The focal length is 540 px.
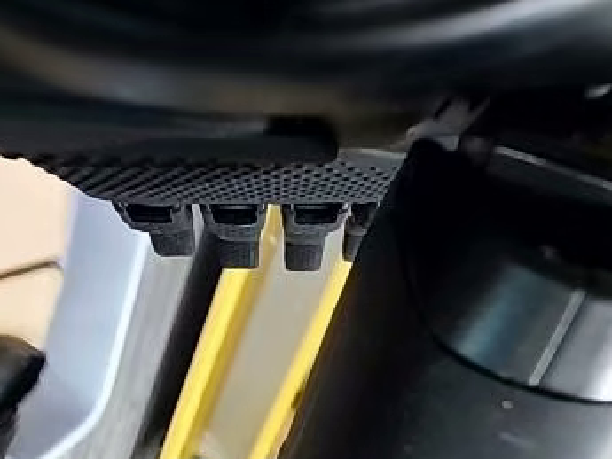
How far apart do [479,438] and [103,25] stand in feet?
0.192

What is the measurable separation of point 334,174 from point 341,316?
0.028m

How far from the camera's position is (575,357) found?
56 millimetres

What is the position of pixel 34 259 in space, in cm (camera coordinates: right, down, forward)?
(-26.4, 3.0, 51.4)

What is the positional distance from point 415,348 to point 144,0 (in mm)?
44

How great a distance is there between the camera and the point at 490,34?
0.165 feet

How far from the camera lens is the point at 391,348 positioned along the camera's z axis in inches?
2.47

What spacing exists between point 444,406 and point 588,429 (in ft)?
0.055

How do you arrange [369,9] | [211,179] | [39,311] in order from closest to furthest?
1. [369,9]
2. [211,179]
3. [39,311]

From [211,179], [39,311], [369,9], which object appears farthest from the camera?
[39,311]

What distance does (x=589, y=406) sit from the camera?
59mm

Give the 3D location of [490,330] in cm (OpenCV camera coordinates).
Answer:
(2.0, 1.1, 5.7)

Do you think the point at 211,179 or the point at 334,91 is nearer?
the point at 334,91

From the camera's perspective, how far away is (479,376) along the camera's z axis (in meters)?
0.059

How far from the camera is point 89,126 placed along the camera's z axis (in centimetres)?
6.1

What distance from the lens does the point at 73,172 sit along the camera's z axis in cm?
8.9

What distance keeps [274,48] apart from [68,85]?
21 mm

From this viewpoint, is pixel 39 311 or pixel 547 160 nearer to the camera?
pixel 547 160

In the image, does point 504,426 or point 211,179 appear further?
point 211,179

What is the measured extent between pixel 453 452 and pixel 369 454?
1.0 cm

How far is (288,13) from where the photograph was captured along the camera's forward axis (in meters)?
0.050

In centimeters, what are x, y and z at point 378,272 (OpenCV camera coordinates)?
(0.9, 0.5, 6.6)

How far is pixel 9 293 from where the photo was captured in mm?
503
